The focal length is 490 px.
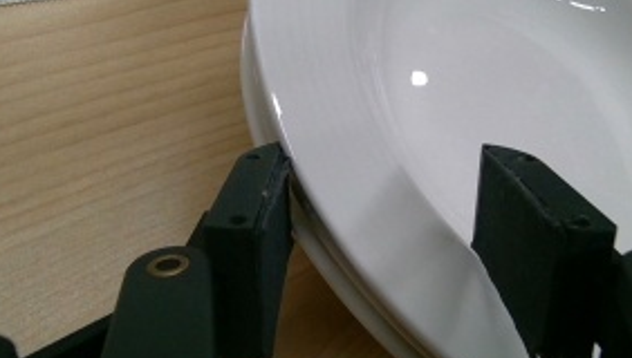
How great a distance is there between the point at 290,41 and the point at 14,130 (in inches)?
3.46

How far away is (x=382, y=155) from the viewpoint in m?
0.100

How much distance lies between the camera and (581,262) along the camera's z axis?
0.225 ft

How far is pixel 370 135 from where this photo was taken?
3.98 inches

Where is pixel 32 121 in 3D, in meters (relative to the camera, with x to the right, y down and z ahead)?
(-0.082, -0.017, 0.143)

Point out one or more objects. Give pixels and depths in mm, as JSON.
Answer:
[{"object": "top plate", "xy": [541, 57], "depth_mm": 192}]

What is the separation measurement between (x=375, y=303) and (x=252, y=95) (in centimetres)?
5.1

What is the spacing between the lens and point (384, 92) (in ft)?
0.480

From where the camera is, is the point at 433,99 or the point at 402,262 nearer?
the point at 402,262

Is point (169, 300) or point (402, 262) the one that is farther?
point (402, 262)

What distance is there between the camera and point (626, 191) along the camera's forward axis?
17.9 centimetres

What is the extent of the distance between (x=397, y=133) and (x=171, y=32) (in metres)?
0.094

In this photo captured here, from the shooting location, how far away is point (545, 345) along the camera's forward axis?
7.4 cm

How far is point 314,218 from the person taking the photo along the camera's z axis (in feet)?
0.304

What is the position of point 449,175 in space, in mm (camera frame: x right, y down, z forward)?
(42, -1, 150)

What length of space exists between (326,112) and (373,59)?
5.6cm

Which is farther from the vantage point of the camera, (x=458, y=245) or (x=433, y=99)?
(x=433, y=99)

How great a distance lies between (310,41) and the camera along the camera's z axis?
11.0cm
